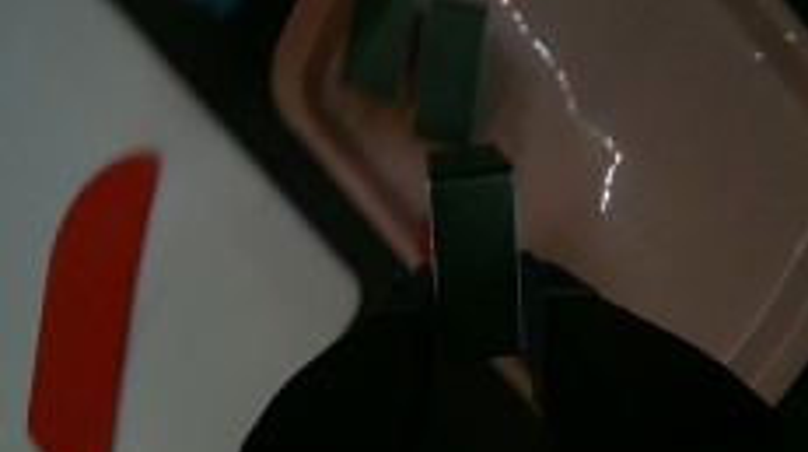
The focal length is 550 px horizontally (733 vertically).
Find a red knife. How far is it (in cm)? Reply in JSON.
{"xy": [92, 275], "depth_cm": 23.4}
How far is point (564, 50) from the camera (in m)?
0.217
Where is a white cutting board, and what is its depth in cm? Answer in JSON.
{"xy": [239, 292], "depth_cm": 23.1}
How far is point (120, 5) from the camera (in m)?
0.225
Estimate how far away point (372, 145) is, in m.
0.224
